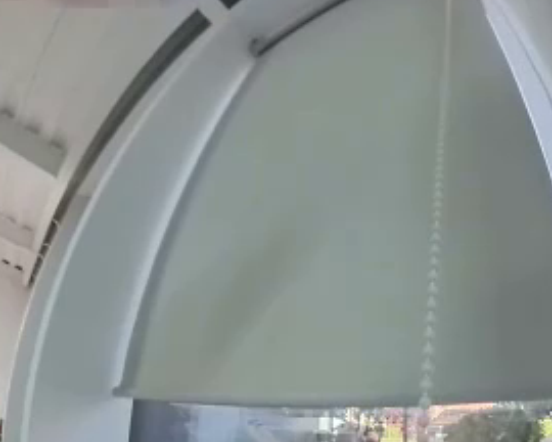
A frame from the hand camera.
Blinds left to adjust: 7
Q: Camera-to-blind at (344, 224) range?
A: approx. 13.0 inches
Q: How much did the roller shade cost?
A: The photo can't show what the roller shade cost.
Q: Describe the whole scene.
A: A plain pale roller blind covers most of a window, with a beaded chain hanging in front of it. The window has a light-coloured frame that looks curved through the wide-angle lens. Below the blind's bottom edge, a strip of the bright outdoors with some greenery can be seen.
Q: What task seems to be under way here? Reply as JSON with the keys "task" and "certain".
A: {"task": "possibly raising or lowering a window blind", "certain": false}
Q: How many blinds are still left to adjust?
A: 7 blinds
